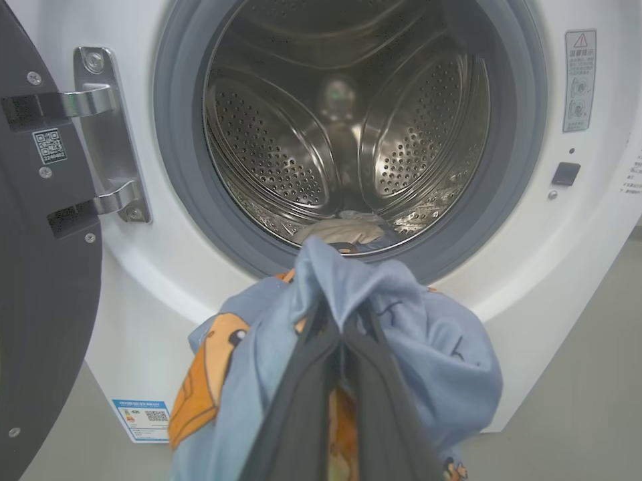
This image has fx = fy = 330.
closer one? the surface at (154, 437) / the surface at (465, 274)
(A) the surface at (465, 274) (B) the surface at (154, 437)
(A)
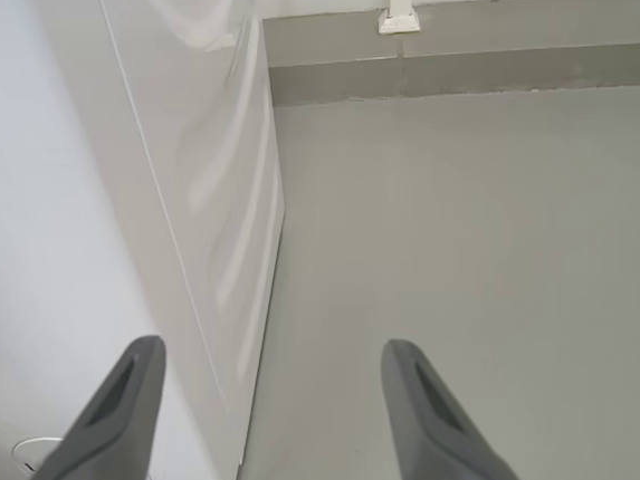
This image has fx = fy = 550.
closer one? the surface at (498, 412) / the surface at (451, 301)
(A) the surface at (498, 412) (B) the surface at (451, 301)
(A)
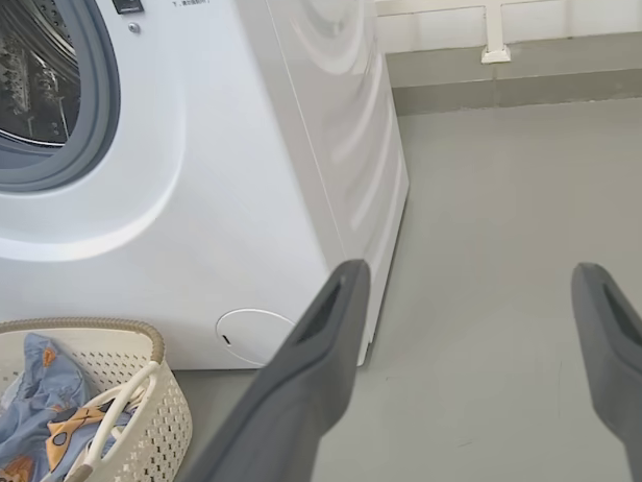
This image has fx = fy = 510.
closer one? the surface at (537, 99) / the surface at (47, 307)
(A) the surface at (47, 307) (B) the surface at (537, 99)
(A)
